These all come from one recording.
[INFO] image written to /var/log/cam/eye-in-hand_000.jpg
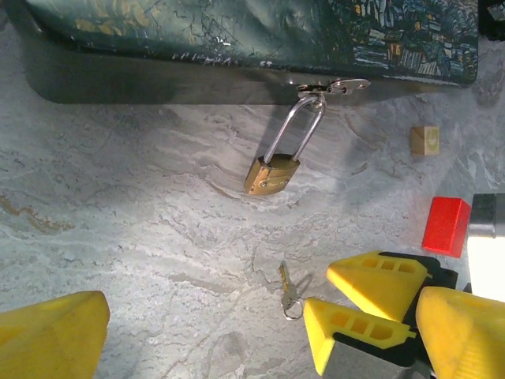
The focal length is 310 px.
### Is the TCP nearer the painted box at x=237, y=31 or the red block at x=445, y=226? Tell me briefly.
The painted box is the nearer one.

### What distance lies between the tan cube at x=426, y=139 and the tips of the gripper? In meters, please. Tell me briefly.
About 0.286 meters from the tan cube at x=426, y=139.

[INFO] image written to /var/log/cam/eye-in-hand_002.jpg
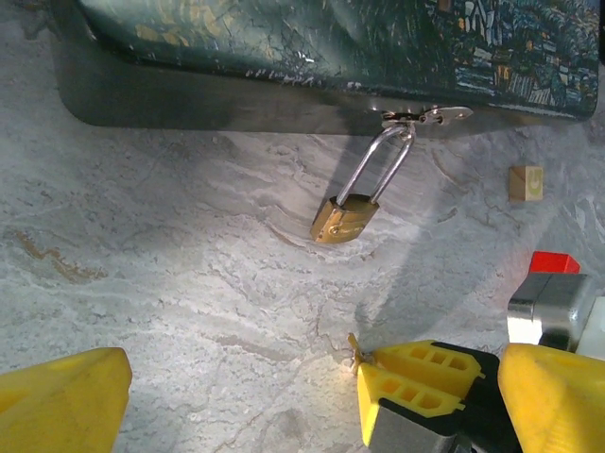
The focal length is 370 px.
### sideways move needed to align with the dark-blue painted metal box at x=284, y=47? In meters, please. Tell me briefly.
It's 0.007 meters to the left.

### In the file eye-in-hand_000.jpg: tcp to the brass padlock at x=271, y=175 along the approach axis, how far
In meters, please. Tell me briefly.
It's 0.104 meters.

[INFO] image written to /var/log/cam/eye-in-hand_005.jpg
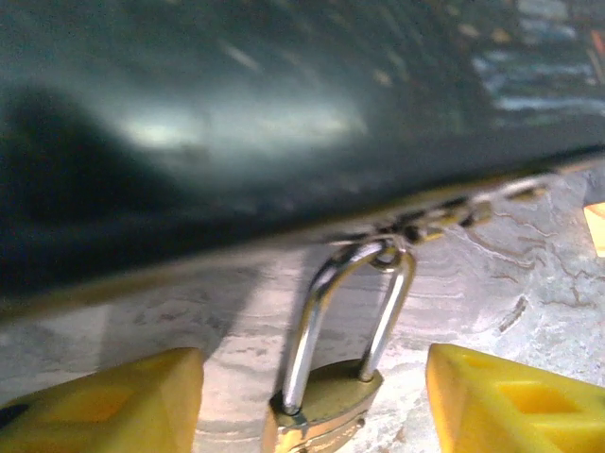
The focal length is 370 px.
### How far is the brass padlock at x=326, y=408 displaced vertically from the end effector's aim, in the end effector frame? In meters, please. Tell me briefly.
Offset is 0.004 meters down.

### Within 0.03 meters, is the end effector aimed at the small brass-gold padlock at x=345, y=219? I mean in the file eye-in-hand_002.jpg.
yes

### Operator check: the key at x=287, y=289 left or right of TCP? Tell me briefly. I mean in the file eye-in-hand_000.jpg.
It's right for the key at x=287, y=289.

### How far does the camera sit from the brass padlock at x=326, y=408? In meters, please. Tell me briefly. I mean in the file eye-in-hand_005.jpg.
Somewhere near 0.086 meters.

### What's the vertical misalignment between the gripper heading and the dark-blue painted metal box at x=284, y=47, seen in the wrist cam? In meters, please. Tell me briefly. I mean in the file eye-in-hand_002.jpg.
Target offset 0.072 meters up.

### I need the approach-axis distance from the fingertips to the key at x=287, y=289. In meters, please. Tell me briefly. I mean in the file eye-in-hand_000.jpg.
0.106 meters along the approach axis.

